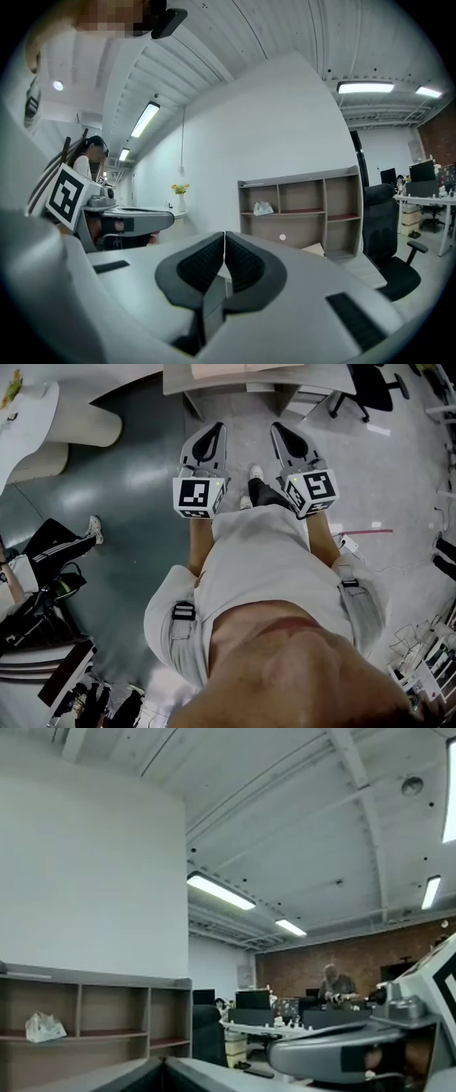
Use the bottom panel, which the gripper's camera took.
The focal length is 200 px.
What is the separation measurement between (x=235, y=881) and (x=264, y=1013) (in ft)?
6.39

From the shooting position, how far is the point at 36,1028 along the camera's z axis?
34.4 cm

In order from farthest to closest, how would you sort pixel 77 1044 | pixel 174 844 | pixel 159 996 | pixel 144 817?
pixel 174 844
pixel 144 817
pixel 159 996
pixel 77 1044

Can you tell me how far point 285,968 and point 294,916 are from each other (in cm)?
158.0

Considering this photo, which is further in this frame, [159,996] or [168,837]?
[168,837]

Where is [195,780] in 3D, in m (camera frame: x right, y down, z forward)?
(-0.204, -1.087, 1.600)

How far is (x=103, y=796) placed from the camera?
1.07 m

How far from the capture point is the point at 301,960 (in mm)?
5221

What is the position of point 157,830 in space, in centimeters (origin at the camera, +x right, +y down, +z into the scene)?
(-45.2, -56.5, 132.2)

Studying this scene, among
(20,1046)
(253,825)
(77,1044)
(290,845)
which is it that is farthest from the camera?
(290,845)

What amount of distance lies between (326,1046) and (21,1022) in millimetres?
902

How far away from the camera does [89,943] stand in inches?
28.65

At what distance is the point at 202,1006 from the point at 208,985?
287.2 centimetres

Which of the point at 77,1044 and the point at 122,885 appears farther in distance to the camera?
the point at 122,885

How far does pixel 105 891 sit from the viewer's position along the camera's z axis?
2.874 ft

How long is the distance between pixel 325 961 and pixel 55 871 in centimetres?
544.9

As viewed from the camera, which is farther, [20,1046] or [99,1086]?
[20,1046]

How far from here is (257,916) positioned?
430.4 cm

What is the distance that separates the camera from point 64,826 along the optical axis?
0.81 m

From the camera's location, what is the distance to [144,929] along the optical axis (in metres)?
0.98

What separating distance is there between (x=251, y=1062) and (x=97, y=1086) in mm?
3924

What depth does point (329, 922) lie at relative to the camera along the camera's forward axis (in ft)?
15.60

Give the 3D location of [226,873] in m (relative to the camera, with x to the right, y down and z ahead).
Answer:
(-0.020, -0.515, 2.891)
